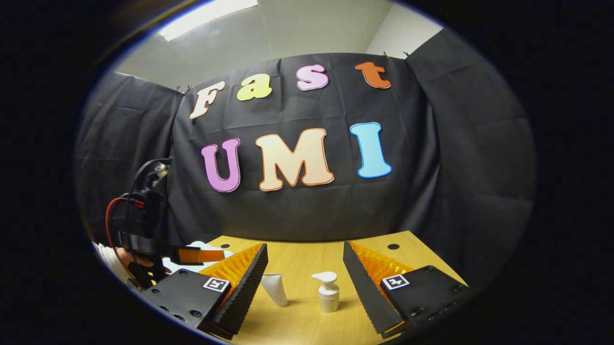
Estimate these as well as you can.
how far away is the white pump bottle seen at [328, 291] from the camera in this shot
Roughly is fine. 25 centimetres
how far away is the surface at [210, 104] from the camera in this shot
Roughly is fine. 90 centimetres
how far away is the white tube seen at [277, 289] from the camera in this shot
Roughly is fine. 27 centimetres
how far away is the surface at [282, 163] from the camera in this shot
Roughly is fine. 80 centimetres
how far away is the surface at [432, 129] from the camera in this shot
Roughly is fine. 68 centimetres
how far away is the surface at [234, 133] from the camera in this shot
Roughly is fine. 83 centimetres
